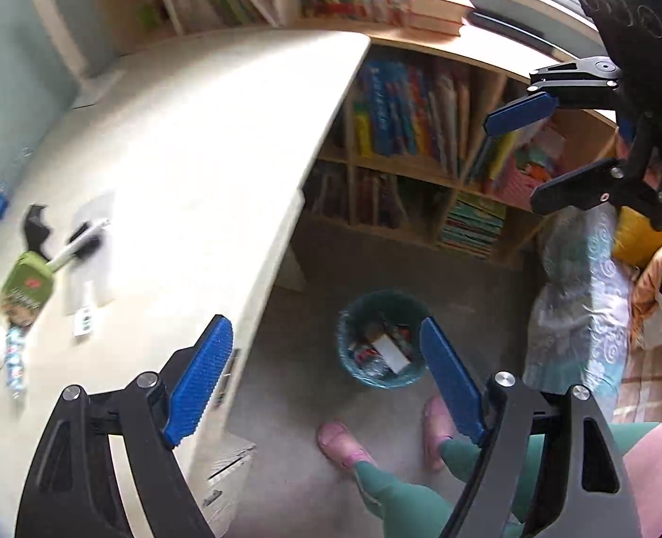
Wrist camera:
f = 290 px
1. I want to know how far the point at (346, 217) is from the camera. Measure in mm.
~1014 millimetres.
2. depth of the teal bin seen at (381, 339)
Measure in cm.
~77.5 centimetres.
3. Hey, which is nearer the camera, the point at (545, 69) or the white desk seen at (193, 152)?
The point at (545, 69).
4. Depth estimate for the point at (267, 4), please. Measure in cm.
~34.8 centimetres.
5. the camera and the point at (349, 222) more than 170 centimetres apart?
No.
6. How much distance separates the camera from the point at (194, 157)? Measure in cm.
~27.6 centimetres.
